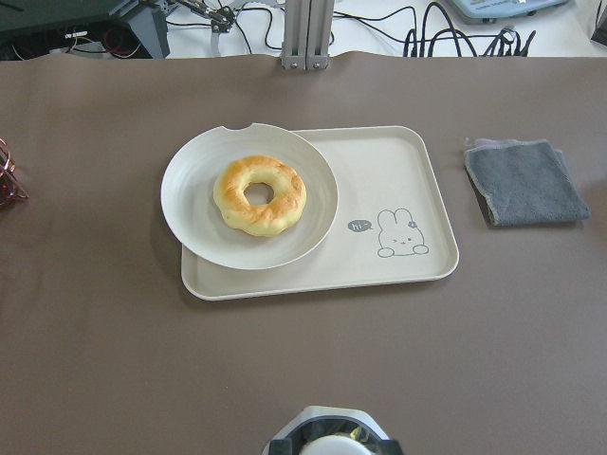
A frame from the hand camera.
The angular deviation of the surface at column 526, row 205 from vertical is 89°.
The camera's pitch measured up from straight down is 29°.
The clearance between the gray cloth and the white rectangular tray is 46 millimetres.
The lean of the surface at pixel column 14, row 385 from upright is 90°.
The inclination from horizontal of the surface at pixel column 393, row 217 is 0°.
